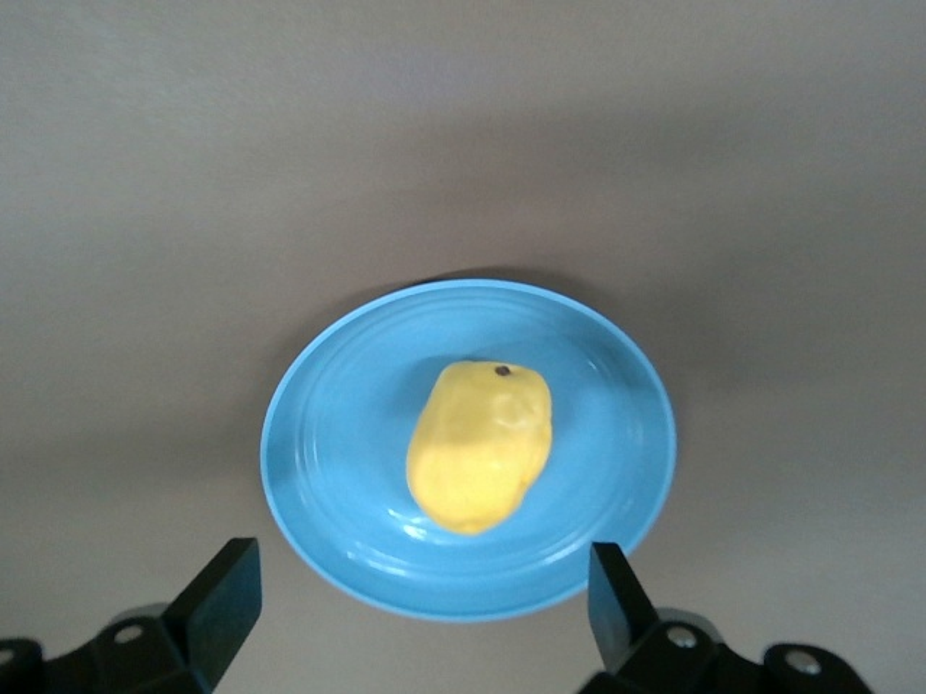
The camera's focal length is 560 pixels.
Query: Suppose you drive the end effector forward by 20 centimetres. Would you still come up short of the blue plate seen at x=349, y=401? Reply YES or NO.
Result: NO
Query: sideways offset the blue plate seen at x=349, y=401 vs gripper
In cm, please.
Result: left 4.5 centimetres
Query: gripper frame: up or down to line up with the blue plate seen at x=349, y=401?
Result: up
